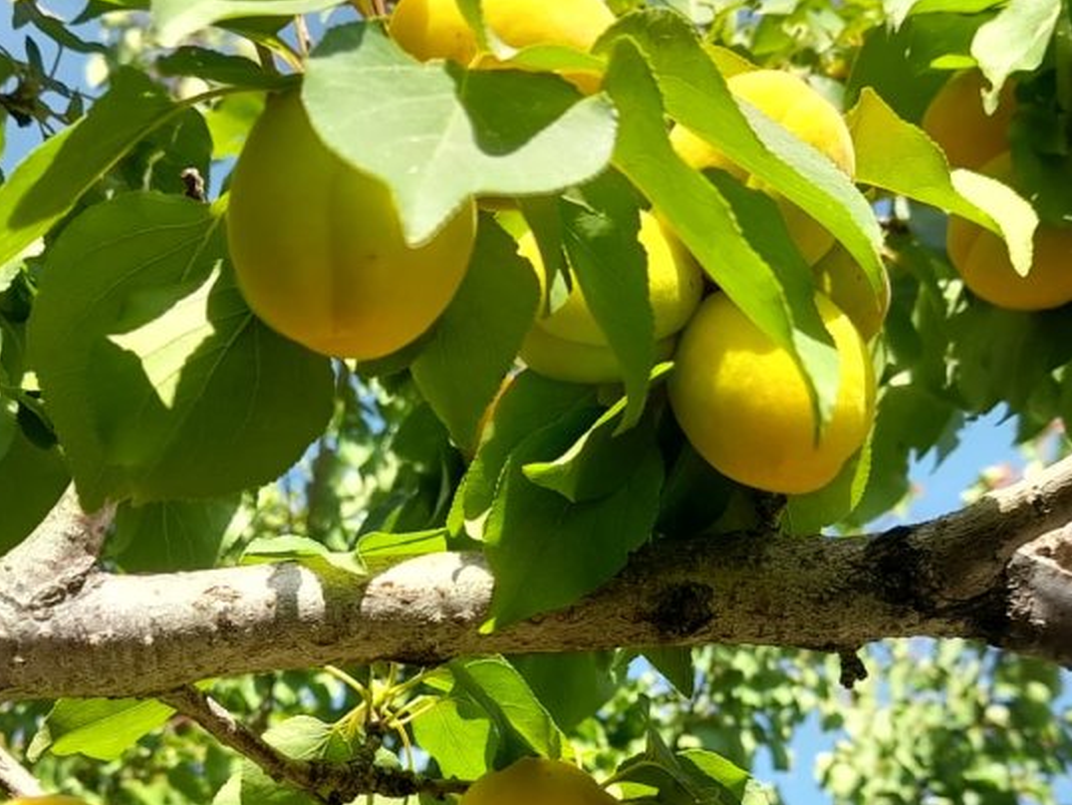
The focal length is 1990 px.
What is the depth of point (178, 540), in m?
0.590
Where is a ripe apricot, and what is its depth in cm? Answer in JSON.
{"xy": [333, 246], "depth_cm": 31.9}
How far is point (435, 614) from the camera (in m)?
0.452
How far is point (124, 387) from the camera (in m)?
0.376
